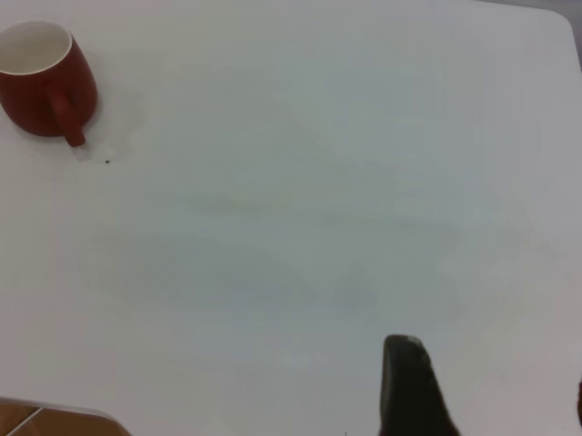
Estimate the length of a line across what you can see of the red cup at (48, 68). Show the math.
True span ≈ 10.7 cm
Opposite edges: (48, 23), (48, 135)
Apparent span = 135 − 23 = 112 px
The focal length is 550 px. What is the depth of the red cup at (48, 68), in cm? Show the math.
Distance = focal length × true span ÷ apparent span = 550 × 10.7 ÷ 112 = 52.5 cm
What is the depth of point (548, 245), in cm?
51.9
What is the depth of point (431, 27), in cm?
66.4
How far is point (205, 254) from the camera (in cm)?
50.7
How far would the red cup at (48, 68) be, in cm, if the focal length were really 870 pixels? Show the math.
Distance = focal length × true span ÷ apparent span = 870 × 10.7 ÷ 112 = 83.1 cm
